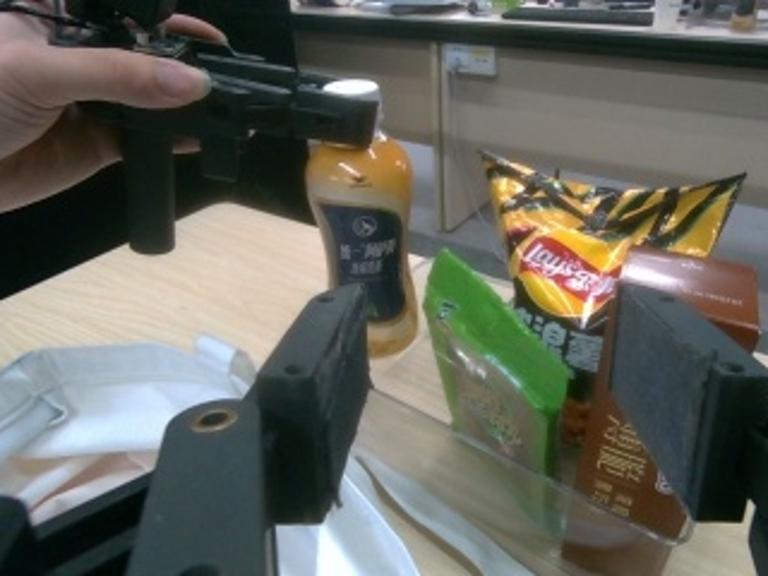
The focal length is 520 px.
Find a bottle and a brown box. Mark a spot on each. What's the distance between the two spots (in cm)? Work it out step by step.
Bottle: pixel (356, 178), depth ≈ 27.0 cm
Brown box: pixel (618, 478), depth ≈ 24.9 cm
Difference across the image ≈ 19.6 cm
Depth difference = 27.0 - 24.9 = 2.1 cm
Distance = √(difference across the image² + depth difference²) = √(19.6² + 2.1²) = 19.7 cm
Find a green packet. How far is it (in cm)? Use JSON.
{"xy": [505, 378], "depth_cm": 25.4}
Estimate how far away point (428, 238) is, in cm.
191.9
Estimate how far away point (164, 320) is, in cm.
51.9
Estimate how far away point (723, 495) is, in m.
0.077
